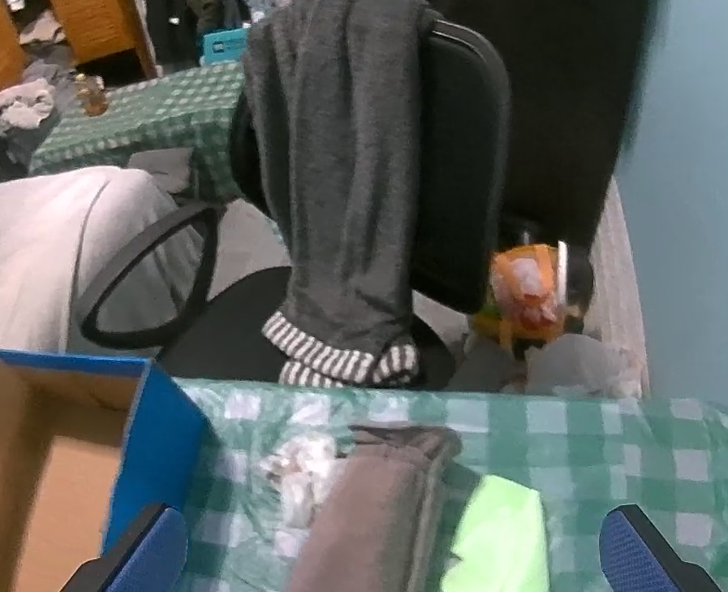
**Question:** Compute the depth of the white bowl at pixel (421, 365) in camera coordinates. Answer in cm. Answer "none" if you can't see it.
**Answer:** none

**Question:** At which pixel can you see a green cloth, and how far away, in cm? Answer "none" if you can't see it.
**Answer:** (504, 575), 31.8 cm

